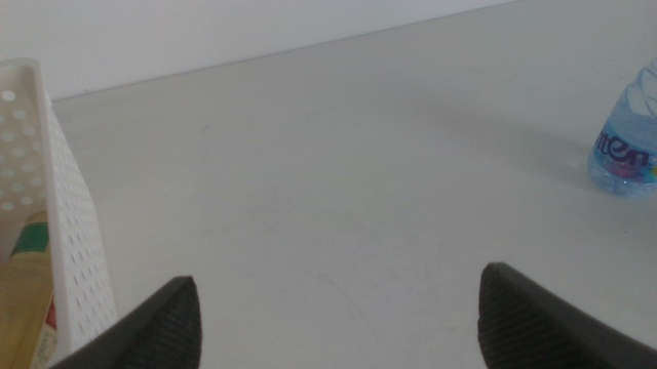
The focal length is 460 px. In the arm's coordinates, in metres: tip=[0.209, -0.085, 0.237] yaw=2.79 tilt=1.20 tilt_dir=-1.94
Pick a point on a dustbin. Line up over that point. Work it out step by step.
Dustbin: at (62, 226)
Where the gripper would land: below the image
Gap right in the image ~ -0.139 m
Gap up in the image ~ 0.096 m
Image right, in the arm's axes = (cos(yaw), sin(yaw)) = (cos(2.79), sin(2.79)) = (-0.939, 0.344)
Image up, in the arm's axes = (-sin(yaw), cos(yaw)) = (-0.344, -0.939)
Move = gap right * image right + gap up * image up = -0.139 * (-0.939, 0.344) + 0.096 * (-0.344, -0.939) = (0.097, -0.138) m
New position = tip + move = (0.209, -0.085) + (0.097, -0.138) = (0.306, -0.223) m
Length of the move = sqrt(0.097**2 + (-0.138)**2) = 0.169 m
Lined up before the move (within 0.02 m)? 0.169 >= 0.02, so no
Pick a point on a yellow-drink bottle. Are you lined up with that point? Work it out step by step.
Yellow-drink bottle: at (26, 298)
Where the gripper would land: below the image
Gap right in the image ~ -0.197 m
Gap up in the image ~ 0.107 m
Image right, in the arm's axes = (cos(yaw), sin(yaw)) = (cos(2.79), sin(2.79)) = (-0.939, 0.344)
Image up, in the arm's axes = (-sin(yaw), cos(yaw)) = (-0.344, -0.939)
Move = gap right * image right + gap up * image up = -0.197 * (-0.939, 0.344) + 0.107 * (-0.344, -0.939) = (0.148, -0.168) m
New position = tip + move = (0.209, -0.085) + (0.148, -0.168) = (0.357, -0.253) m
Length of the move = sqrt(0.148**2 + (-0.168)**2) = 0.224 m
Lined up (within 0.02 m)? 0.224 >= 0.02, so no
